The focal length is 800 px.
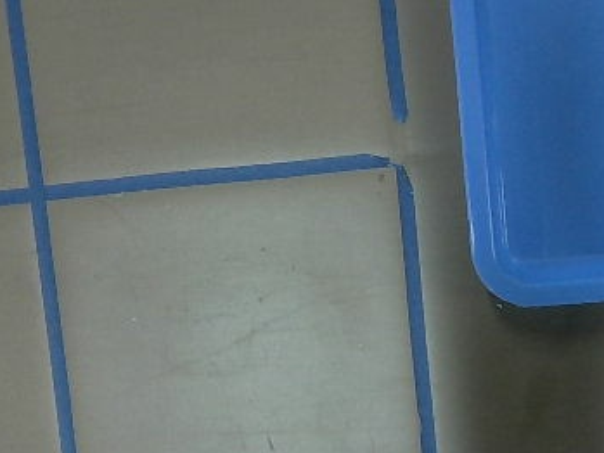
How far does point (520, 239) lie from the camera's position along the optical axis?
0.505 meters

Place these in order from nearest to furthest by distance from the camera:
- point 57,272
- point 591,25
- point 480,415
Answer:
point 591,25 → point 480,415 → point 57,272

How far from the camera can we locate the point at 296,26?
0.519m

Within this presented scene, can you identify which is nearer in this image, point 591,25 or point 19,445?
point 591,25

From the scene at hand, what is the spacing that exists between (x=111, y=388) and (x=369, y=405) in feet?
0.566

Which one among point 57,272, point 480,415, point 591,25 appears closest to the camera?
point 591,25

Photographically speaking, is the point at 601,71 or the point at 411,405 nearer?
the point at 601,71

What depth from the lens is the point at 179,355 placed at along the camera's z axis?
54.8 centimetres

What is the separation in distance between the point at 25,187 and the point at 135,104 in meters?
0.092

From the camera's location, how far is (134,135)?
0.541 meters

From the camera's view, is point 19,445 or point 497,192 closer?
point 497,192

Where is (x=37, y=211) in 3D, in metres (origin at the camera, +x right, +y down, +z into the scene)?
(-0.173, -0.010, 0.554)

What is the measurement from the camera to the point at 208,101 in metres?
0.531

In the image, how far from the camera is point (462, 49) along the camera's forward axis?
1.545ft

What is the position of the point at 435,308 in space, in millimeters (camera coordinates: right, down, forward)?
(87, 54, 520)

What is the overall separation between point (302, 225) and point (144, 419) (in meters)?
0.168

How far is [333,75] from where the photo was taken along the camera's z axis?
518 mm

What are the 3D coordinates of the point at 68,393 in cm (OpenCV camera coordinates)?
(-15.5, 11.2, 56.1)

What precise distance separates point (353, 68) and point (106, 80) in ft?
0.528

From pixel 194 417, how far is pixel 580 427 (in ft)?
0.841

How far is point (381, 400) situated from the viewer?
0.530 meters

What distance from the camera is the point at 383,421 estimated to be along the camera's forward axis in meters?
0.531

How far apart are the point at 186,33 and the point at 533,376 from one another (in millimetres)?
318
